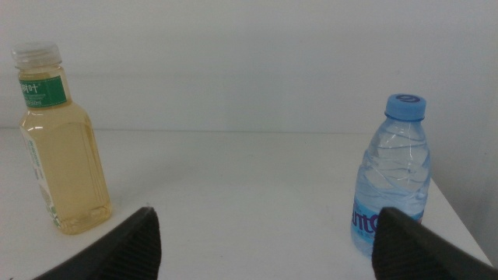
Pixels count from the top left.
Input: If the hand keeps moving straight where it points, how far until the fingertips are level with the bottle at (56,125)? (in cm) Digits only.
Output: 22.4
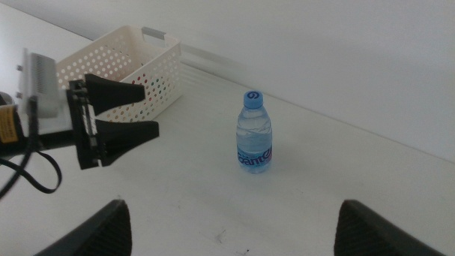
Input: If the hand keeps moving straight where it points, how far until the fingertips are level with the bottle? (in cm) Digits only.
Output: 42.4
